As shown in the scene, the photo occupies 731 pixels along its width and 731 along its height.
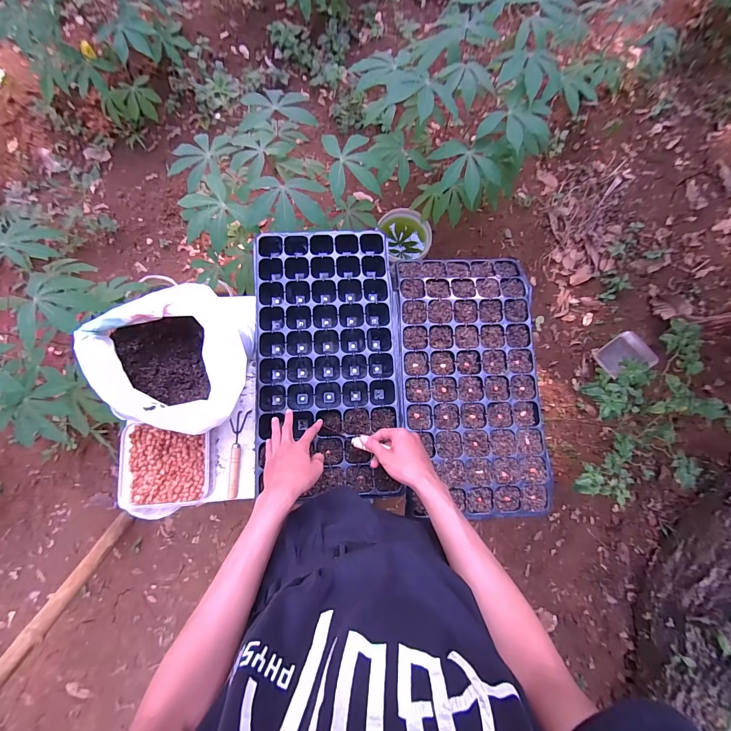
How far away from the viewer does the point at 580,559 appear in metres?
1.558

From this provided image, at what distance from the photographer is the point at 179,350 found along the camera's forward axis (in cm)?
62.7

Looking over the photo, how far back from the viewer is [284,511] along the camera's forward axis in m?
0.457

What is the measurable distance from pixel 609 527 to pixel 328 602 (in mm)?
1752

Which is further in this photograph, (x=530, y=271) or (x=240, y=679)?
(x=530, y=271)

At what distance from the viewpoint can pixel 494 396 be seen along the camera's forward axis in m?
0.666

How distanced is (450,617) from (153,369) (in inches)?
22.39

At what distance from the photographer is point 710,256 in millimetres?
1478

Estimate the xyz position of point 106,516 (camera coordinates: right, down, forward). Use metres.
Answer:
(-0.967, 0.564, 1.279)

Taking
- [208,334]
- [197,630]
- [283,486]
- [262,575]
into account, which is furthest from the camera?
[208,334]

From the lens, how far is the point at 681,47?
152.4 cm

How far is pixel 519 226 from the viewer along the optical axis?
1.501 metres

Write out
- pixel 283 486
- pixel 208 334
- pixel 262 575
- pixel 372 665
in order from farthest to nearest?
1. pixel 208 334
2. pixel 283 486
3. pixel 262 575
4. pixel 372 665

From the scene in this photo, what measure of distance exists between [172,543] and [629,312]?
2.078 metres

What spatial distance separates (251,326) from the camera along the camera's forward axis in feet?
2.192

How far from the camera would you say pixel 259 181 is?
82.5 cm

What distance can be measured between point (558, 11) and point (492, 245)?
70.0 cm

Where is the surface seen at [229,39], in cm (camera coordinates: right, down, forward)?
(-60.3, -145.0, 152.5)

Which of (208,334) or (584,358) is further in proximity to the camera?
(584,358)

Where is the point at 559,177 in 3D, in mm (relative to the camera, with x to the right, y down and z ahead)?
(879, -850, 1552)

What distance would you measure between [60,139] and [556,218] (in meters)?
2.188

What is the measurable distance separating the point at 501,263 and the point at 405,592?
644mm
